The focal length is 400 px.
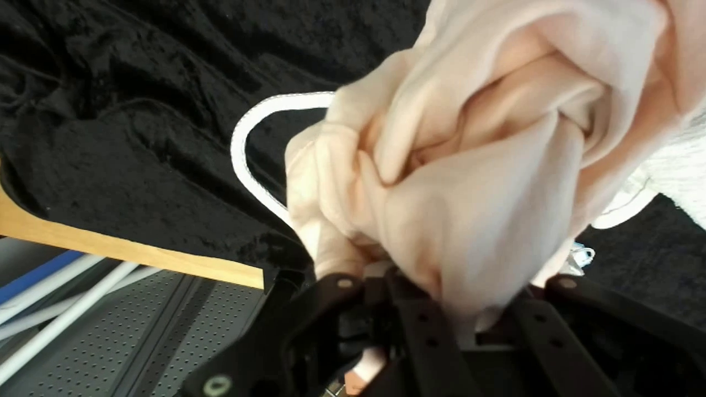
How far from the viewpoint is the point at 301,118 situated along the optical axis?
376mm

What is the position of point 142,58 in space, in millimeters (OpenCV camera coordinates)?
(-198, -134, 378)

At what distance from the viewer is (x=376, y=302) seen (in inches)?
4.69

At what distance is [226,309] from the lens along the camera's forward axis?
1.237 meters

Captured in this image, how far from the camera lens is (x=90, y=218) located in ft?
1.644

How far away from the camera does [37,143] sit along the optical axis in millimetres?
452

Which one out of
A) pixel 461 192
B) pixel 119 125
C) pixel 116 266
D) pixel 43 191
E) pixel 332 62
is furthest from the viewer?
pixel 116 266

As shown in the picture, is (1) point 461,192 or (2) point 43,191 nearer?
(1) point 461,192

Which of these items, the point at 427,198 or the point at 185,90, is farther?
the point at 185,90

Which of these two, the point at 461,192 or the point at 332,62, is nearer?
the point at 461,192

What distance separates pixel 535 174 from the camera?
111mm

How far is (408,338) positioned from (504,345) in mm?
29

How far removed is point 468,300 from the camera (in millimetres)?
111

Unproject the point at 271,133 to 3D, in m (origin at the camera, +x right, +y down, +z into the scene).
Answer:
(-0.080, -0.065, 0.389)

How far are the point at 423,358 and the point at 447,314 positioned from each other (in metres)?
0.033

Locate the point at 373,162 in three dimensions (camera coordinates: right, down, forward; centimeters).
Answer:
(0.6, -1.2, 13.0)

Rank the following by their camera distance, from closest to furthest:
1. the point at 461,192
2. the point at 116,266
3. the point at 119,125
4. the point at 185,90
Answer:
1. the point at 461,192
2. the point at 185,90
3. the point at 119,125
4. the point at 116,266

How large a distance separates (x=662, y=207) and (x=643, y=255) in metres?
0.051

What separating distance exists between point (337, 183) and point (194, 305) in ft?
3.982

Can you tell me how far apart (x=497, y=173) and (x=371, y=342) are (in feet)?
0.201

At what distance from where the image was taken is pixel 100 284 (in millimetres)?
1034

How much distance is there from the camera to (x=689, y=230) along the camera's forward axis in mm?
349

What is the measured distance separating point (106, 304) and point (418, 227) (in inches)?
48.72
